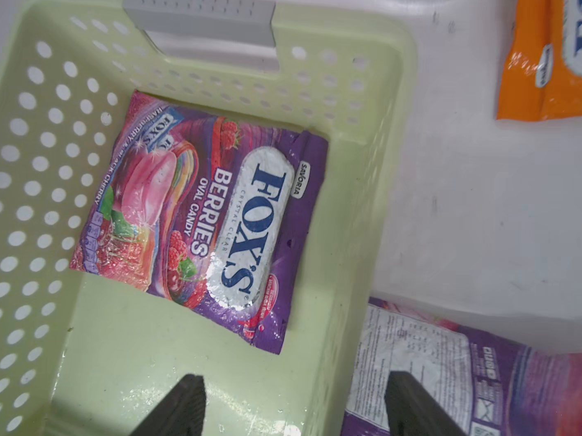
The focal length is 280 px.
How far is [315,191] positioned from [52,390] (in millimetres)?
246

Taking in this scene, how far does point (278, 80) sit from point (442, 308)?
16.8 centimetres

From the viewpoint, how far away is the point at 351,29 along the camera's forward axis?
0.415 ft

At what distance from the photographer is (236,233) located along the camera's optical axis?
0.177 meters

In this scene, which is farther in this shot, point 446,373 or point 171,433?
point 446,373

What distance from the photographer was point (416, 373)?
0.515 feet

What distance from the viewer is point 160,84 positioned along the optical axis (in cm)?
20.2

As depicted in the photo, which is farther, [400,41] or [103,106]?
[103,106]

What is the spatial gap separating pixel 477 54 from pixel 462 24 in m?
0.025

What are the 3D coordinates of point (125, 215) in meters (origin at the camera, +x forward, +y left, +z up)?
(0.191, 0.118, 0.001)

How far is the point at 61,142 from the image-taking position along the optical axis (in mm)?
183

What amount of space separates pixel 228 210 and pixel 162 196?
0.050 meters

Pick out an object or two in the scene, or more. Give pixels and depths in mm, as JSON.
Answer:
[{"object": "purple candy bag", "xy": [205, 223], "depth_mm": 180}]

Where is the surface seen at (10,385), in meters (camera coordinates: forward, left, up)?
(0.177, 0.193, -0.108)

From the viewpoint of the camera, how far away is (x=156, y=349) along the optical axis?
0.195 meters

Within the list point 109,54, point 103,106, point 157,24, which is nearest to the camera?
point 157,24

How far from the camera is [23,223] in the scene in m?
0.171

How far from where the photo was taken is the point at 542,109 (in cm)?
18.3
